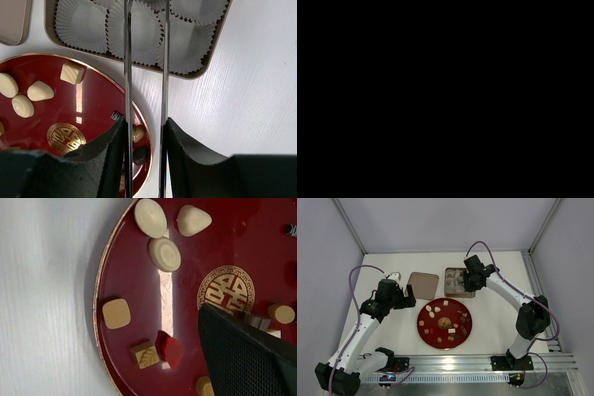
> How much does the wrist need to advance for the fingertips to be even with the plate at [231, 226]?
17.6 cm
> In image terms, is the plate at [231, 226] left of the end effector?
no
